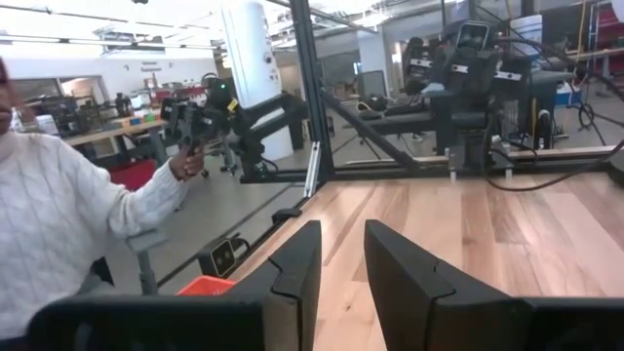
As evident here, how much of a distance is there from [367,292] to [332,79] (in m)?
3.921

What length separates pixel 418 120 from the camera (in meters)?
1.178

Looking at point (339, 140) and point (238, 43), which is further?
point (238, 43)

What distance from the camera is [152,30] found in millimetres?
4284

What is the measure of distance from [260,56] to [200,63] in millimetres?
1359

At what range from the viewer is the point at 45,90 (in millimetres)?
3914

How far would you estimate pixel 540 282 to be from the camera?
1.147 ft

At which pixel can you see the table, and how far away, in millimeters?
[507, 224], 477 millimeters

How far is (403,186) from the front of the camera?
705 mm

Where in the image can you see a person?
(58, 224)

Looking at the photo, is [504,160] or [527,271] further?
[504,160]

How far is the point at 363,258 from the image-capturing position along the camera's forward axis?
0.458m

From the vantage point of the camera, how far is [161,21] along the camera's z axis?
427.7cm

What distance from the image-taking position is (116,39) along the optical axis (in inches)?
164.58

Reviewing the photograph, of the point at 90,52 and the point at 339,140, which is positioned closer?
the point at 339,140

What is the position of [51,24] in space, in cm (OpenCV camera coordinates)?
(-324.8, -190.3, 389.5)

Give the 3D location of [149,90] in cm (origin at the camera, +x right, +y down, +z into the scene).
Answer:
(-229.2, -123.5, 441.8)

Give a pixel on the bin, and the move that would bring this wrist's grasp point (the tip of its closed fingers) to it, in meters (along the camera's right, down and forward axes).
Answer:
(208,286), offset (-0.131, 0.105, 0.254)

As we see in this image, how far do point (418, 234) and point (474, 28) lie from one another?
13.78 inches

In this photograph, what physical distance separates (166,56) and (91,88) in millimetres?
1050
